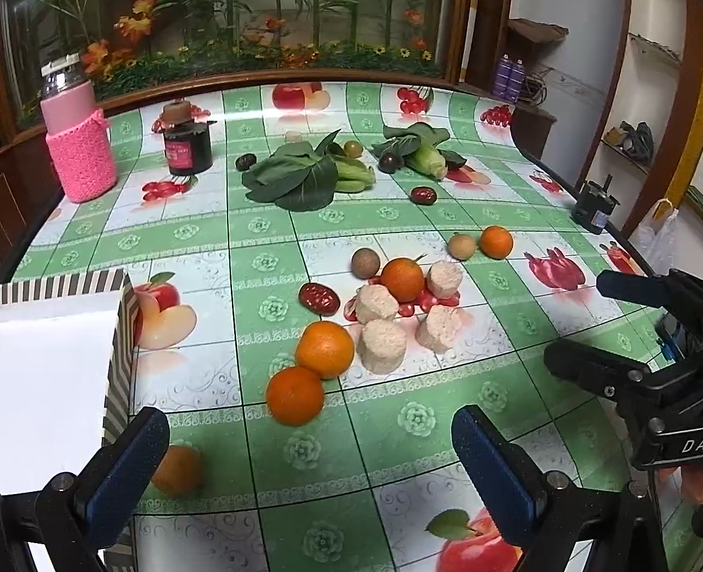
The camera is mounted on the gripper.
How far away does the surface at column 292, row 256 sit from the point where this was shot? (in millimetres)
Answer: Around 267 millimeters.
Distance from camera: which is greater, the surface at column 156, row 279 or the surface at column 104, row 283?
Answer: The surface at column 156, row 279.
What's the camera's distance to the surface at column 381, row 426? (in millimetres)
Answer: Around 176 millimeters.
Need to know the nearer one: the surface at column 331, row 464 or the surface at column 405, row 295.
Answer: The surface at column 331, row 464.
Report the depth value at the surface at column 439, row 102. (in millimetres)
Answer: Around 527 millimeters.
